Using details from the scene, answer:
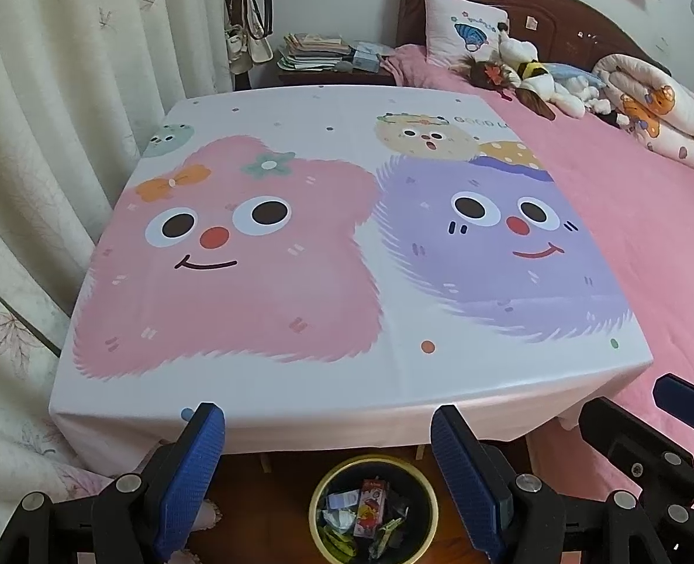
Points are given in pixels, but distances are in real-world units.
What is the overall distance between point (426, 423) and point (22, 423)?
42.3 centimetres

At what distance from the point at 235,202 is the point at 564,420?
1.753 feet

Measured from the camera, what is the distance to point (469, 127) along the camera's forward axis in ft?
1.94

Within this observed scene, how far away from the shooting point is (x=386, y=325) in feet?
1.06

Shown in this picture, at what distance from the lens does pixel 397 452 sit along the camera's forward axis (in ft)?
2.70

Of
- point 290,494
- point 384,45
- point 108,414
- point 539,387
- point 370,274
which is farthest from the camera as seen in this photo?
point 384,45

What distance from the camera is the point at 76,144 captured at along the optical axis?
0.36 metres

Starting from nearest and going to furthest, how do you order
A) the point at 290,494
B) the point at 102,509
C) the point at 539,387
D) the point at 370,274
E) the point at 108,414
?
1. the point at 102,509
2. the point at 108,414
3. the point at 539,387
4. the point at 370,274
5. the point at 290,494

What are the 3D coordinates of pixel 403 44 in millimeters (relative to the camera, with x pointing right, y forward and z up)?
(265, 1368, 1077)

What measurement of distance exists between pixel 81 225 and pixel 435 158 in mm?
493

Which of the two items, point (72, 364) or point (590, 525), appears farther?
point (72, 364)

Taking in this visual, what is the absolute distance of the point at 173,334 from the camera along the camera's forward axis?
307mm

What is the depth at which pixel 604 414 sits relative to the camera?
10.1 cm

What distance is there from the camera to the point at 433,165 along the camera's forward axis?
0.49 m

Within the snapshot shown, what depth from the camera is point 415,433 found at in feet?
1.09

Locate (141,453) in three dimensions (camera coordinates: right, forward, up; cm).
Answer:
(-22.5, 31.8, -18.4)

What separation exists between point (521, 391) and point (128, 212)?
0.51m

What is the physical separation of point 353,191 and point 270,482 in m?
0.68

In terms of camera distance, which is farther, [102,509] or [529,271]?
[529,271]

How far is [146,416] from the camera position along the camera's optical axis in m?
0.26

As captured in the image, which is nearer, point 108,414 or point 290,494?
point 108,414

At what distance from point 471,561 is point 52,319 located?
3.177ft

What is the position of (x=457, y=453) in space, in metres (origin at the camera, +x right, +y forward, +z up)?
(0.033, 0.095, -0.049)
